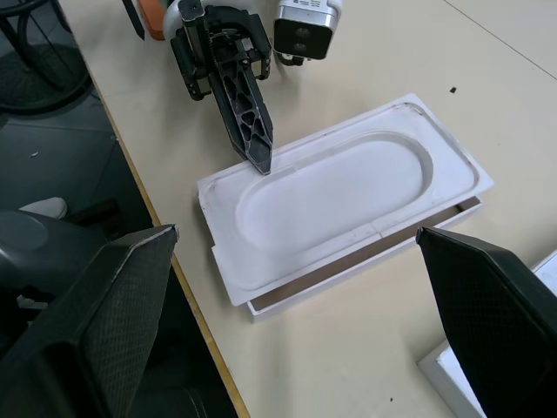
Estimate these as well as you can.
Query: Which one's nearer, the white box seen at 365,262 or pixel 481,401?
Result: pixel 481,401
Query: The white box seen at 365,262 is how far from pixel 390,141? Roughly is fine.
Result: 90 millimeters
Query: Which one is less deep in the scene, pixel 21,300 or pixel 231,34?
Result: pixel 231,34
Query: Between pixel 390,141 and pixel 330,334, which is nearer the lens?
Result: pixel 330,334
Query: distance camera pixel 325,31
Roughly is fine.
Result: 221 millimeters
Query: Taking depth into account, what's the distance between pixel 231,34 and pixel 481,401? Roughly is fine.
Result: 236 millimeters
